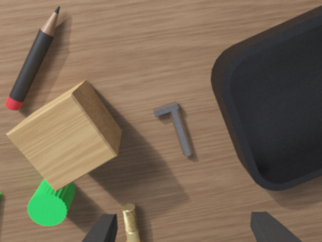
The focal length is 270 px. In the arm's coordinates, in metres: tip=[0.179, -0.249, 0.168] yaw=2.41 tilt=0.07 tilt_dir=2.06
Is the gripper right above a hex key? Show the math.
Hex key: pixel (177, 125)
Where the gripper would land: (163, 130)
Gap right in the image ~ 0.011 m
Gap up in the image ~ 0.007 m
Image right, in the arm's axes = (cos(yaw), sin(yaw)) = (cos(2.41), sin(2.41)) = (-0.744, 0.668)
Image up, in the arm's axes = (-sin(yaw), cos(yaw)) = (-0.668, -0.744)
Move = gap right * image right + gap up * image up = 0.011 * (-0.744, 0.668) + 0.007 * (-0.668, -0.744) = (-0.013, 0.002) m
Goal = tip + move = (0.179, -0.249) + (-0.013, 0.002) = (0.166, -0.247) m
Distance to move = sqrt((-0.013)**2 + 0.002**2) = 0.013 m
Lined up (within 0.02 m)? 0.013 < 0.02, so yes
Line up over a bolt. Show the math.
Bolt: pixel (131, 223)
Where the gripper would land: (163, 130)
Gap right in the image ~ -0.031 m
Gap up in the image ~ -0.083 m
Image right, in the arm's axes = (cos(yaw), sin(yaw)) = (cos(2.41), sin(2.41)) = (-0.744, 0.668)
Image up, in the arm's axes = (-sin(yaw), cos(yaw)) = (-0.668, -0.744)
Move = gap right * image right + gap up * image up = -0.031 * (-0.744, 0.668) + (-0.083) * (-0.668, -0.744) = (0.079, 0.041) m
Goal = tip + move = (0.179, -0.249) + (0.079, 0.041) = (0.258, -0.208) m
Distance to move = sqrt(0.079**2 + 0.041**2) = 0.089 m
Lined up already (within 0.02 m)? 0.089 >= 0.02, so no
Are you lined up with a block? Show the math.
Block: pixel (68, 136)
Where the gripper would land: (163, 130)
Gap right in the image ~ -0.066 m
Gap up in the image ~ 0.018 m, ignoring height (the point only appears below the landing spot because of the viewpoint)
Image right, in the arm's axes = (cos(yaw), sin(yaw)) = (cos(2.41), sin(2.41)) = (-0.744, 0.668)
Image up, in the arm's axes = (-sin(yaw), cos(yaw)) = (-0.668, -0.744)
Move = gap right * image right + gap up * image up = -0.066 * (-0.744, 0.668) + 0.018 * (-0.668, -0.744) = (0.037, -0.057) m
Goal = tip + move = (0.179, -0.249) + (0.037, -0.057) = (0.216, -0.306) m
Distance to move = sqrt(0.037**2 + (-0.057)**2) = 0.068 m
Lined up (within 0.02 m)? 0.068 >= 0.02, so no
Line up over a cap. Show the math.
Cap: pixel (50, 204)
Where the gripper would land: (163, 130)
Gap right in the image ~ -0.094 m
Gap up in the image ~ -0.047 m
Image right, in the arm's axes = (cos(yaw), sin(yaw)) = (cos(2.41), sin(2.41)) = (-0.744, 0.668)
Image up, in the arm's axes = (-sin(yaw), cos(yaw)) = (-0.668, -0.744)
Move = gap right * image right + gap up * image up = -0.094 * (-0.744, 0.668) + (-0.047) * (-0.668, -0.744) = (0.101, -0.028) m
Goal = tip + move = (0.179, -0.249) + (0.101, -0.028) = (0.280, -0.277) m
Distance to move = sqrt(0.101**2 + (-0.028)**2) = 0.105 m
Lined up already (within 0.02 m)? 0.105 >= 0.02, so no
